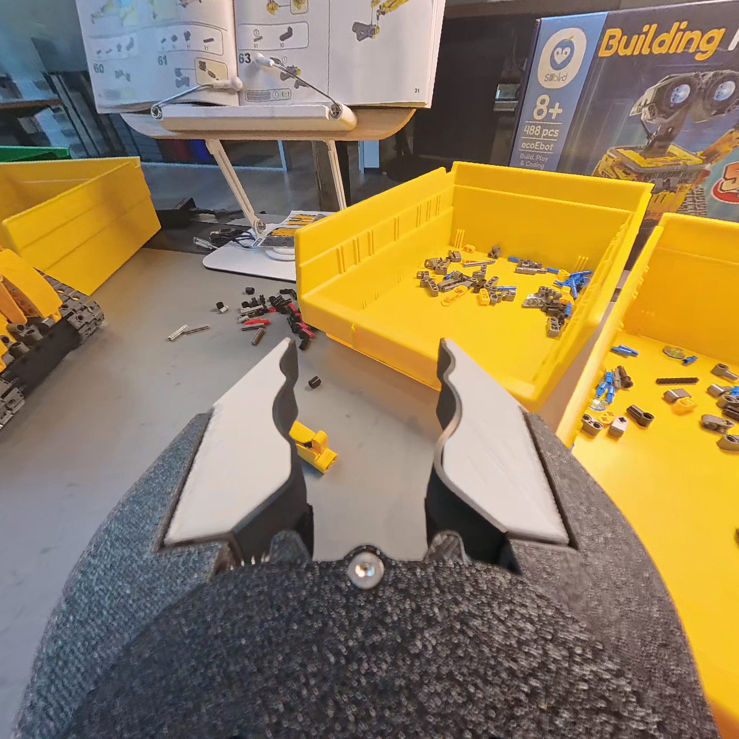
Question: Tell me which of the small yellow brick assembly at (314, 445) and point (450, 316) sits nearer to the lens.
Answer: It looks like the small yellow brick assembly at (314, 445) is nearer.

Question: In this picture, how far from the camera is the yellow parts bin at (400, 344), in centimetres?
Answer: Roughly 22.1 centimetres.

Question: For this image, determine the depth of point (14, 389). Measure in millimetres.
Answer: Around 237 millimetres.

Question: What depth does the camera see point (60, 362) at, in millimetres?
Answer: Its depth is about 279 millimetres.

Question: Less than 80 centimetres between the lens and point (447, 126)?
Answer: no

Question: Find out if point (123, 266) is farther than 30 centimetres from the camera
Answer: yes

